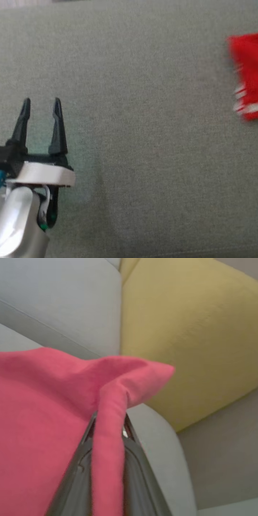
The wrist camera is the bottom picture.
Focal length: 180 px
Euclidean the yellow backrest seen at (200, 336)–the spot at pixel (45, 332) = 14.3 in.
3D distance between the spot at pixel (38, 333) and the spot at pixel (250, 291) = 18.7 in.
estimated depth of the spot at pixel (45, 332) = 16.9 in.
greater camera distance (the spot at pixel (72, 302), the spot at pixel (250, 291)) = The spot at pixel (72, 302).
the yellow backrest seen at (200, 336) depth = 16.3 in.
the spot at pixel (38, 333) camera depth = 16.6 in.
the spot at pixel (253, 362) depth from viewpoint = 18.2 in.
